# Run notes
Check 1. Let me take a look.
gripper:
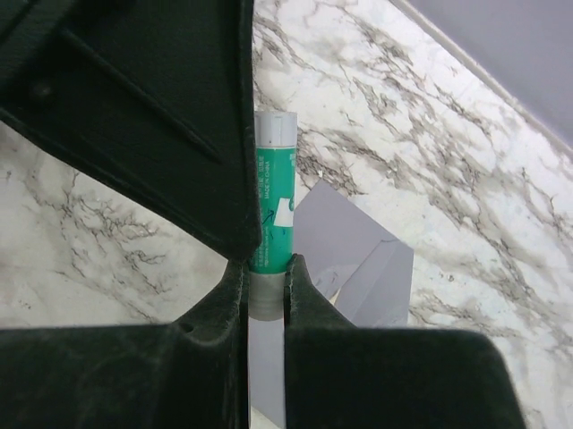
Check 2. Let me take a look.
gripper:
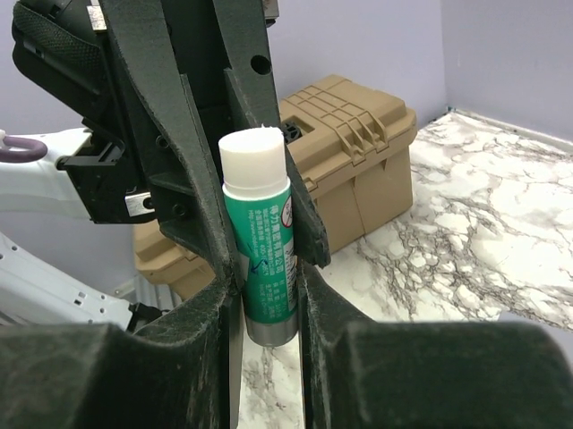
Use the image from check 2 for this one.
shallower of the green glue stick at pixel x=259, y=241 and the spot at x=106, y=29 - The green glue stick at pixel x=259, y=241
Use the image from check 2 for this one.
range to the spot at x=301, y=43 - 66 cm
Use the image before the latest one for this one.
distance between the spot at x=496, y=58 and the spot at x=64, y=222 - 60 cm
